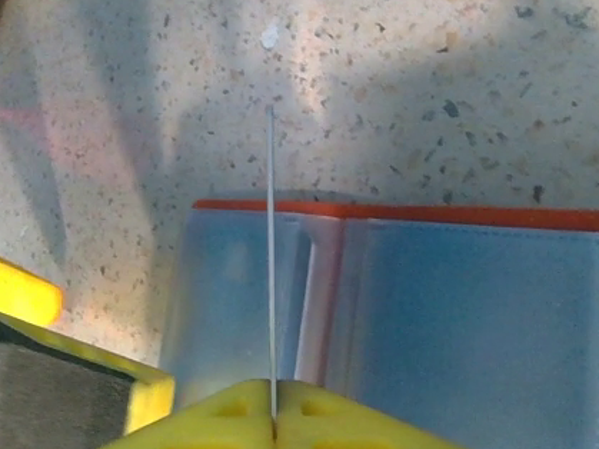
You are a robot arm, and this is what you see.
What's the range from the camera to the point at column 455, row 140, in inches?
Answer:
The point at column 455, row 140 sits about 5.3 in away.
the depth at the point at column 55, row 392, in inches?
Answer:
4.5 in from the camera.
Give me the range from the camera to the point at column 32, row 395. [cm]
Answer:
About 11.0 cm from the camera.
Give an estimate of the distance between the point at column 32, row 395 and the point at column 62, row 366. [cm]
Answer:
Approximately 0.8 cm.
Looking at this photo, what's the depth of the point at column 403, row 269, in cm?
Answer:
Depth: 12.7 cm.
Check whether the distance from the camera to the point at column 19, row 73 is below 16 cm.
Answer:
no
